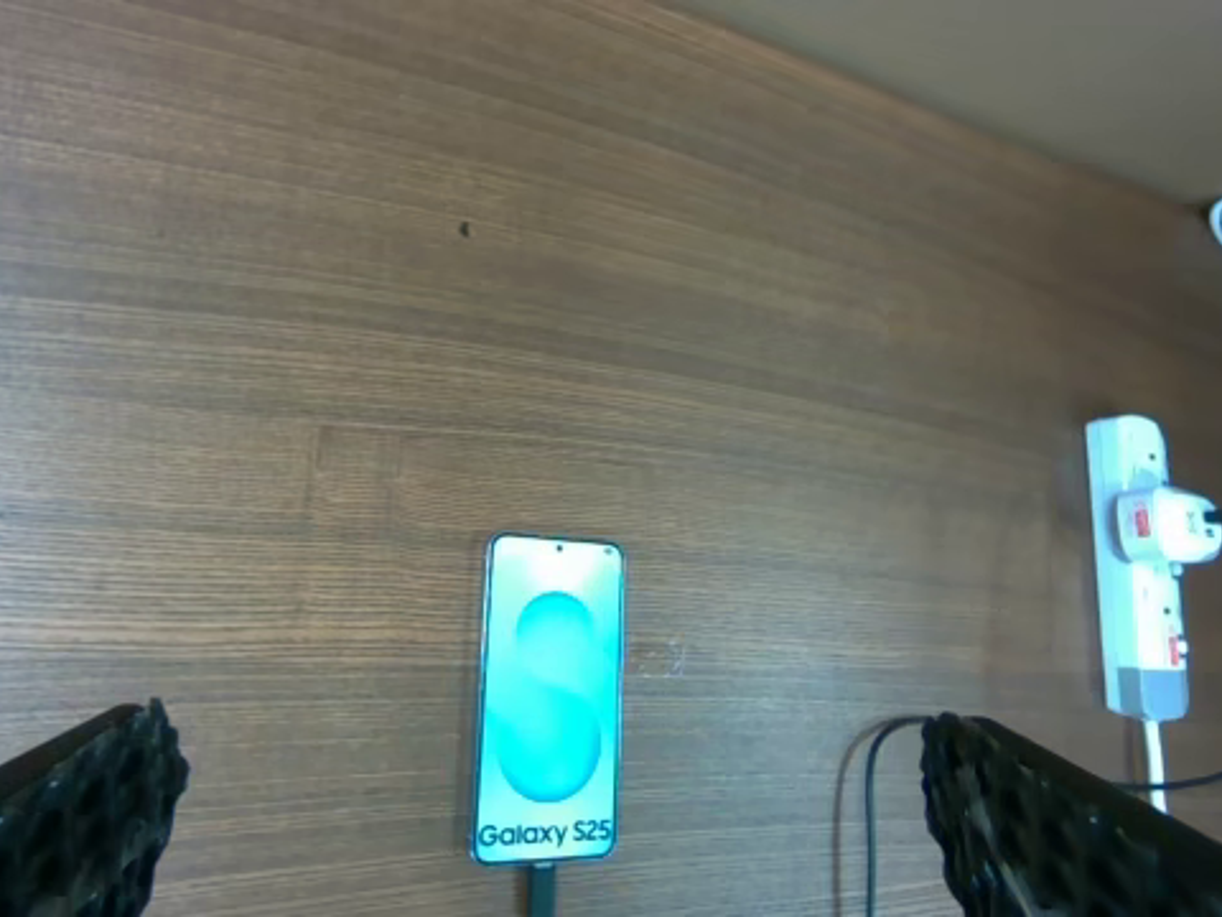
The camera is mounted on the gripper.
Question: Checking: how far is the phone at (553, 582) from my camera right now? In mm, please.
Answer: 389 mm

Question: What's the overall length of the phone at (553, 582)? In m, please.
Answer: 0.142 m

